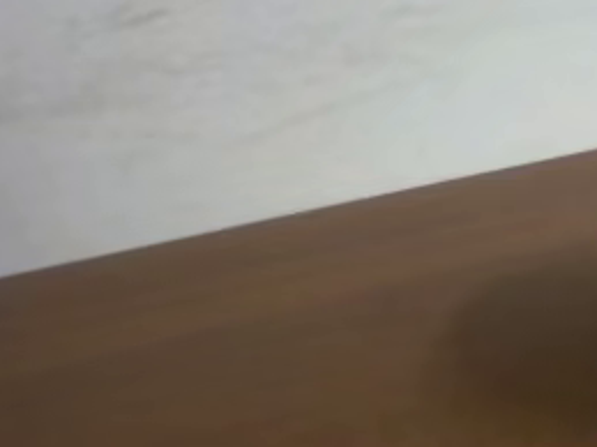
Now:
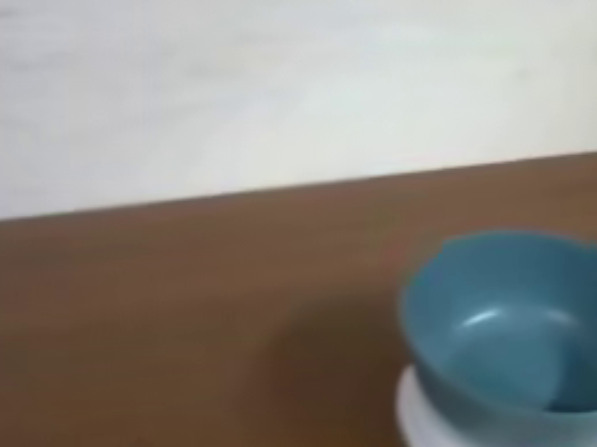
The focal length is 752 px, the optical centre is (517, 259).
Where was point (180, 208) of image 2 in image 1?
[352, 210]
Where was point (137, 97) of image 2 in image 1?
[297, 91]
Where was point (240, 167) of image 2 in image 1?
[409, 161]
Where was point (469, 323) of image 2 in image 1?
out of view
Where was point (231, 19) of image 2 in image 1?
out of view
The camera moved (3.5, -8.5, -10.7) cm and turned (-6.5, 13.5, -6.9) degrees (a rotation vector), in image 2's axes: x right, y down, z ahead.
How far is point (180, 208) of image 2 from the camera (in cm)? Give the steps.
Match in image 1: (352, 210)
Lens distortion: small
With the camera's turn undone = (352, 210) rotated by (6.5, -13.5, 6.9) degrees = (162, 82)
Parallax in y = 82 - 208 = -126 px
Pixels from centre = 82 - 259 = -177 px
Depth = (focal length × move down - pixels from centre × move ahead) / parallax = (752 × (-8.5) - (-177) × (-10.7)) / (-126) = (-6392 - 1893.9) / (-126) = -8285.9 / (-126) = 65.8 cm
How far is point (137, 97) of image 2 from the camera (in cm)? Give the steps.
Match in image 1: (297, 91)
Lens distortion: small
With the camera's turn undone = (297, 91) rotated by (6.5, -13.5, 6.9) degrees = (105, -65)
Parallax in y = -65 - 97 = -162 px
Pixels from centre = -65 - 259 = -324 px
Depth = (focal length × move down - pixels from centre × move ahead) / parallax = (752 × (-8.5) - (-324) × (-10.7)) / (-162) = (-6392 - 3466.8) / (-162) = -9858.8 / (-162) = 60.9 cm
